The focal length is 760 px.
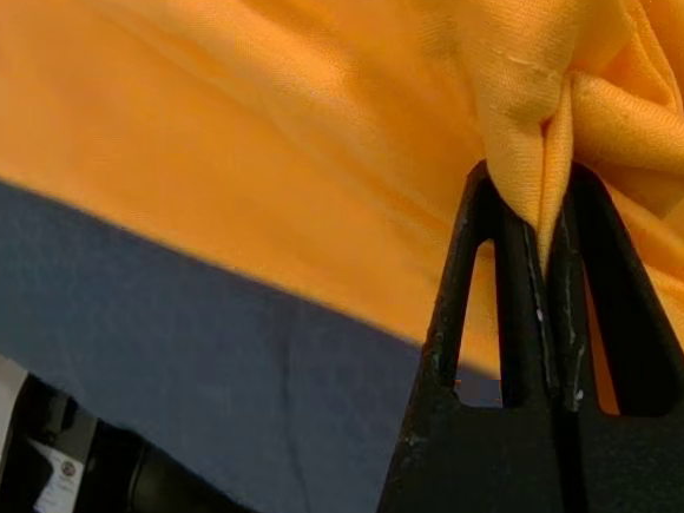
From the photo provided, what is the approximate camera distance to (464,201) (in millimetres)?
115

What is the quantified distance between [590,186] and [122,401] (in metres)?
0.166

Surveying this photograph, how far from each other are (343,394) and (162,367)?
0.186 feet

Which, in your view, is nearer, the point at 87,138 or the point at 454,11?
the point at 454,11

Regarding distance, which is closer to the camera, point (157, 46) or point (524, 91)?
point (524, 91)

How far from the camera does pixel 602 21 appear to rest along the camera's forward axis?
0.106 m

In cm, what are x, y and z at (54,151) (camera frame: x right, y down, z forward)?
(-6.8, -2.6, 19.5)

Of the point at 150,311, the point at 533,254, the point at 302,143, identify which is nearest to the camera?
the point at 533,254

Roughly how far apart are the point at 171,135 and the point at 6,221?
0.251 ft

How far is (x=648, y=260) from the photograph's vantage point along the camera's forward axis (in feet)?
0.392

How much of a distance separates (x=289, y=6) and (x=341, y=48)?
0.012 m

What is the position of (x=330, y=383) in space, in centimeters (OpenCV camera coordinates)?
(-0.2, 3.0, 18.6)

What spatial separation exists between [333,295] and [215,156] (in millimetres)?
41

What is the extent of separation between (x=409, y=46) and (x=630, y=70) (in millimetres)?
37

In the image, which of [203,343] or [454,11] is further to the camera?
[203,343]

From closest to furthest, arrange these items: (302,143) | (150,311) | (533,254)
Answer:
(533,254) → (302,143) → (150,311)

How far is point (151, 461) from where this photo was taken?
0.661 meters

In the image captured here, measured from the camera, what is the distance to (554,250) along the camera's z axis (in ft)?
0.346

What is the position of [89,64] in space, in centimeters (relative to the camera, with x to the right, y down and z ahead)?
(-5.8, -4.5, 18.6)

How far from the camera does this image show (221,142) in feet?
0.576

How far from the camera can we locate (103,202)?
19.3cm

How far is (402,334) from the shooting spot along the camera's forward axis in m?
0.170

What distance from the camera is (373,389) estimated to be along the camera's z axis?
0.594 ft
